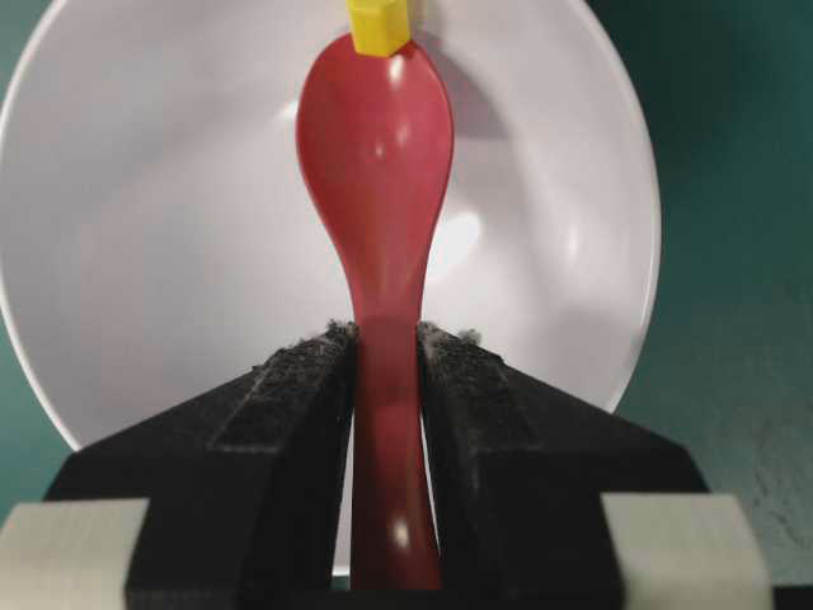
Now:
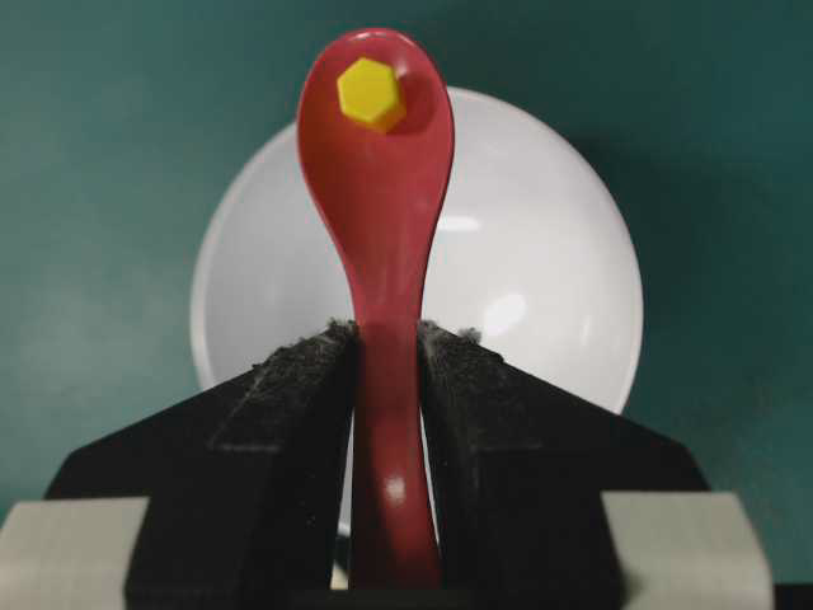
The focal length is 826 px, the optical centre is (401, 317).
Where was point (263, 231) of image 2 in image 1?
[109, 84]
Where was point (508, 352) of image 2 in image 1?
[478, 241]
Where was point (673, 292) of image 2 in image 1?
[708, 146]
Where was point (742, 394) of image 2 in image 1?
[797, 285]
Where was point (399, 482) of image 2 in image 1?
moved
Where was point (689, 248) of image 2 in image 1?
[732, 81]
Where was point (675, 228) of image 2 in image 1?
[713, 51]
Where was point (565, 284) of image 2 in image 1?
[558, 145]
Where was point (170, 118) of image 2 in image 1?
out of view
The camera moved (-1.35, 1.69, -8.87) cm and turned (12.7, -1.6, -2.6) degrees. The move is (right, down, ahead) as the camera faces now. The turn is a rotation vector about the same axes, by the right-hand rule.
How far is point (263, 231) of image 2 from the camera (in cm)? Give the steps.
Match in image 1: (109, 84)
Lens distortion: small
Without the rotation = (109, 84) rotated by (-12.7, 1.6, 2.6) degrees = (151, 262)
Disparity in x = 151 − 263 = -112 px
Pixels from centre = 151 − 401 = -250 px
Depth = (focal length × move right − pixels from centre × move ahead) ÷ disparity = (826 × (-1.35) − (-250) × (-8.87)) ÷ (-112) = (-1115.1 − 2217.5) ÷ (-112) = -3332.6 ÷ (-112) = 29.8 cm
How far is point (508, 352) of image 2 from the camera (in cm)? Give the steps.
Match in image 1: (478, 241)
Lens distortion: small
Without the rotation = (478, 241) rotated by (-12.7, 1.6, 2.6) degrees = (501, 429)
Disparity in y = 429 − 352 = 77 px
Pixels from centre = 429 − 317 = 112 px
Depth = (focal length × move down − pixels from centre × move ahead) ÷ disparity = (826 × 1.69 − 112 × (-8.87)) ÷ 77 = (1395.94 − (-993.44)) ÷ 77 = 2389.38 ÷ 77 = 31.0 cm
